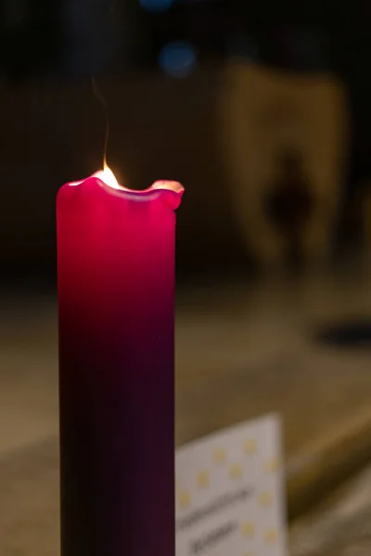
the white card @ (232, 493)/point (138, 391) closer to camera: point (138, 391)
nearer of point (134, 289) and point (248, 456): point (134, 289)
depth to point (155, 443) (meters): 0.772
